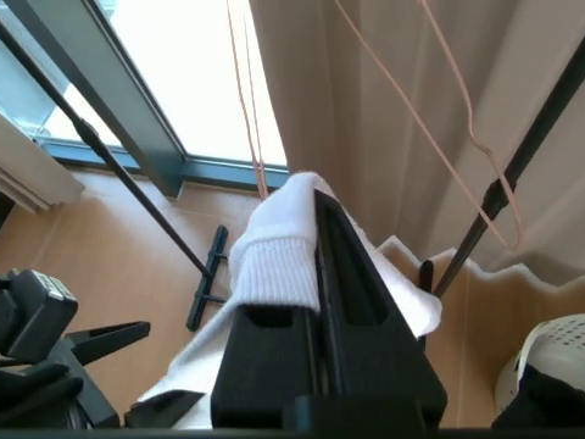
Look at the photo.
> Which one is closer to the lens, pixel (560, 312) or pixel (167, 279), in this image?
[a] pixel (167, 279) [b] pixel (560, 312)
[b]
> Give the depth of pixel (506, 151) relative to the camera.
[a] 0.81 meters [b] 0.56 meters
[a]
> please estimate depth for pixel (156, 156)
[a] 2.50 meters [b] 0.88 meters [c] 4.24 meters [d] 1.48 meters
[d]
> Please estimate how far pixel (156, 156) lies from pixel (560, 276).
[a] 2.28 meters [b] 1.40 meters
[b]
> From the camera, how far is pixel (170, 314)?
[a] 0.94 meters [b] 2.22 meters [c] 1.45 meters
[c]
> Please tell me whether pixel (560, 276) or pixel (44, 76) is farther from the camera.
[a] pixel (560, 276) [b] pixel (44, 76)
[a]
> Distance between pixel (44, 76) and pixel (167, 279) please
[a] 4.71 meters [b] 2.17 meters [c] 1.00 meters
[c]
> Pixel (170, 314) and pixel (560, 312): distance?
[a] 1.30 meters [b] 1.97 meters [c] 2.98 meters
[a]
